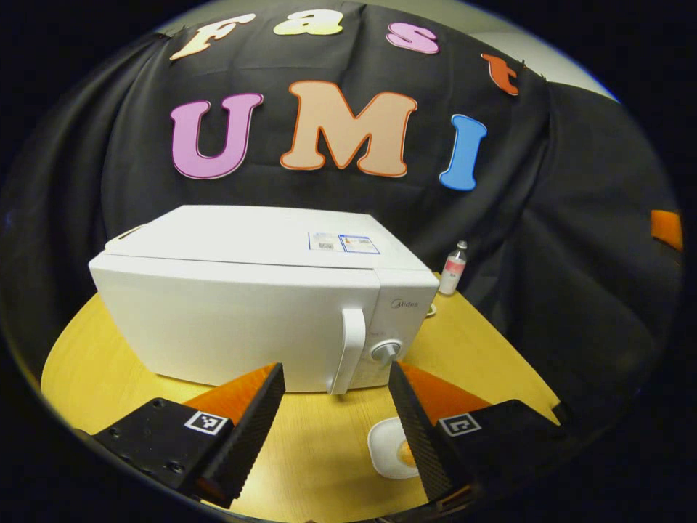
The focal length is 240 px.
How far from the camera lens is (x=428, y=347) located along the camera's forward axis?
0.431 m

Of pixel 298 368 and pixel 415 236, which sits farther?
pixel 415 236

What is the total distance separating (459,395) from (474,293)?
0.884 metres

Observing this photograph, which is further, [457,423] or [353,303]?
[353,303]

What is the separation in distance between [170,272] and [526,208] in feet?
3.579

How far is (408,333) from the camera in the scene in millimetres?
253

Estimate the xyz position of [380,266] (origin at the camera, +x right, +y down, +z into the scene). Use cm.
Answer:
(3.3, 0.6, 23.2)

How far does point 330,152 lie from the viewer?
53.9 cm

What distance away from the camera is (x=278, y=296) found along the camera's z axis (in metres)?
0.200

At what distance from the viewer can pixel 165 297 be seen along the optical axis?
177mm

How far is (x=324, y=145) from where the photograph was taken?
0.528 meters

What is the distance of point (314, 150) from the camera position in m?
0.530

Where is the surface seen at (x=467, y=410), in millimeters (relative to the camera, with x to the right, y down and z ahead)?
(58, 79, 76)

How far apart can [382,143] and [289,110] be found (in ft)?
0.880

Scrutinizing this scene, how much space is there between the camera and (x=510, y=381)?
1.031 feet

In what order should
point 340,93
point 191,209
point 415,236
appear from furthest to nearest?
point 415,236, point 340,93, point 191,209

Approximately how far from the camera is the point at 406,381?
117 millimetres

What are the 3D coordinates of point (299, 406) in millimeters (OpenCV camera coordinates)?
(-71, 248, 281)

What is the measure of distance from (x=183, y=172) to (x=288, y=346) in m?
0.651

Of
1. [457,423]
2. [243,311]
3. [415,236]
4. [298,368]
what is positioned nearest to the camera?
[457,423]

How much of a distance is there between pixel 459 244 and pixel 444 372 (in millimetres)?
380

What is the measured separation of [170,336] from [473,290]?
964 millimetres

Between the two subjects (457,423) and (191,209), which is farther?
(191,209)
